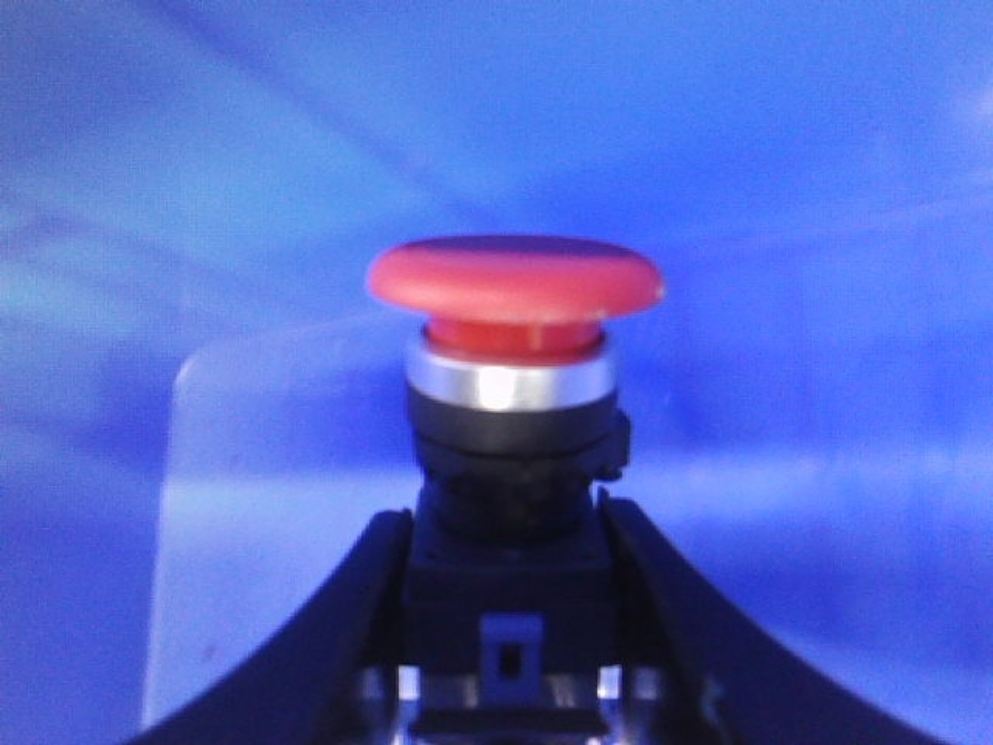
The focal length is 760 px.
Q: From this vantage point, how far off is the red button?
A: 84 millimetres.
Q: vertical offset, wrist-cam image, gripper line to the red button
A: 47 millimetres up.
